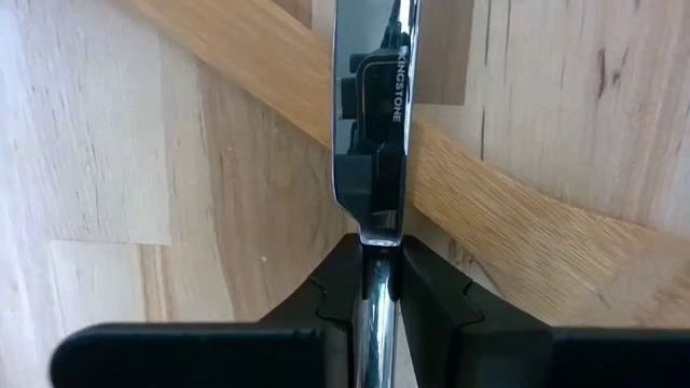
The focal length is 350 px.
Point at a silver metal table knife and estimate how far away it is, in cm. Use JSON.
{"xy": [377, 23], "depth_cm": 8.0}
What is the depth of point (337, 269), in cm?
8.1
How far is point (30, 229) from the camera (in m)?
0.113
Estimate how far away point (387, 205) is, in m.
0.089
